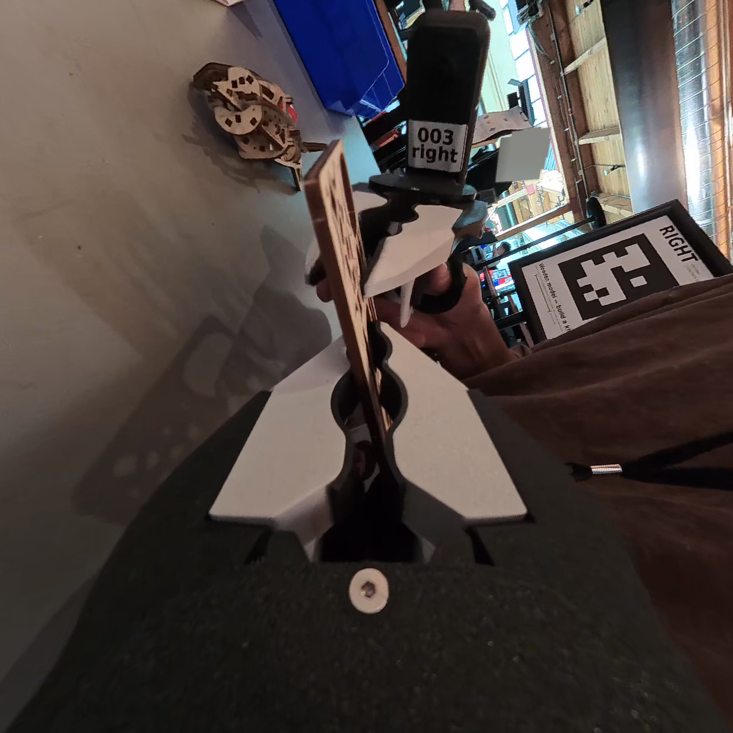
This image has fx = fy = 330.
- viewer distance to the surface at x=259, y=386: 180mm
- the surface at x=436, y=201 camera range: 196mm
- the surface at x=331, y=16 depth (from camera): 399mm
- closest to lens, the surface at x=119, y=476 or the surface at x=467, y=55: the surface at x=119, y=476
- range to the surface at x=193, y=600: 50mm
- the surface at x=126, y=233 observed depth: 139mm
- distance between the surface at x=331, y=16 and the surface at x=259, y=386: 494mm
